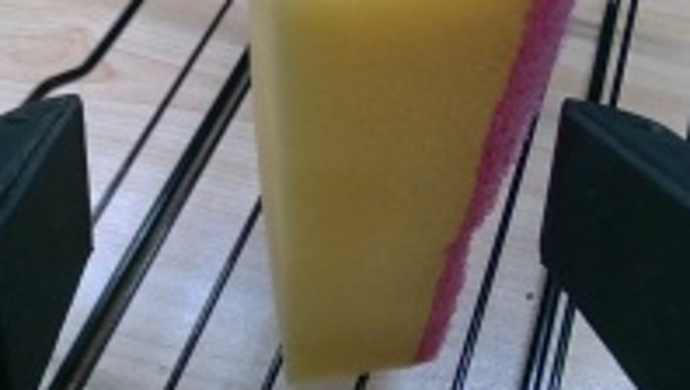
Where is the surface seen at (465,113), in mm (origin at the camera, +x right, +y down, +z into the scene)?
(13, -9, 88)

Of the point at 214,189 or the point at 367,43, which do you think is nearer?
the point at 367,43

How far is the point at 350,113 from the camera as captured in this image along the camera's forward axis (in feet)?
0.282

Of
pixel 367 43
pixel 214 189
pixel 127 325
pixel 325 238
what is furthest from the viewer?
pixel 214 189

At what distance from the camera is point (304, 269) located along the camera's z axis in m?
0.117

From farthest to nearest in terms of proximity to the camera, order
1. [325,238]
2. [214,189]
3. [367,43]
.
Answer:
1. [214,189]
2. [325,238]
3. [367,43]

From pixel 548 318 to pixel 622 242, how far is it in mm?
114

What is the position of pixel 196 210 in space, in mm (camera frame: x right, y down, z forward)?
(-43, 4, 216)

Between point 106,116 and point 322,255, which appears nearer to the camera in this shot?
point 322,255

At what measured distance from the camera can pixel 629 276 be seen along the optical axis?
0.090m

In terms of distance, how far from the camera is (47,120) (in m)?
0.091

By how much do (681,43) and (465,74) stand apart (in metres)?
0.198

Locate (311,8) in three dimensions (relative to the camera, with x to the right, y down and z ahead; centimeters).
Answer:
(-0.3, -1.8, 7.2)

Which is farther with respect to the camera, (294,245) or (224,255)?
(224,255)

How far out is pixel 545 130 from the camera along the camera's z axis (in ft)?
0.766

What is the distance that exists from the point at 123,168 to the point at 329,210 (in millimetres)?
134

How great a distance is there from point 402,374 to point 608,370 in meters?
0.050

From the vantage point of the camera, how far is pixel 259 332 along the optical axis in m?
0.198

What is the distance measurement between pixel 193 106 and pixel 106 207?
43mm

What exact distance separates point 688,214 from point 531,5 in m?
0.026

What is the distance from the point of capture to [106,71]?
0.242 meters

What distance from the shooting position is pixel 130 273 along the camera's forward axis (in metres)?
0.204

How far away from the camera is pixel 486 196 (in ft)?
0.341
